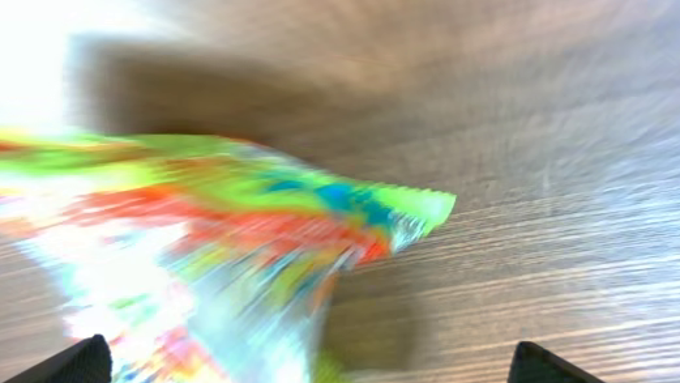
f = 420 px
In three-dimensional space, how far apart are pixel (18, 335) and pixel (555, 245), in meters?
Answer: Around 0.25 m.
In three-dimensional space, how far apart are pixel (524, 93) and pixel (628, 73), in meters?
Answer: Around 0.03 m.
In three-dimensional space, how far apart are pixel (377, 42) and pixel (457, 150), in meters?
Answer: Around 0.05 m.
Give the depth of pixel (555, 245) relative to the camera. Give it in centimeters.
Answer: 17 cm, roughly.
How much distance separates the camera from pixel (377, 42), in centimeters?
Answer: Looks like 14 cm.
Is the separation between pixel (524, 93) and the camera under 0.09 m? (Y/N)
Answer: N
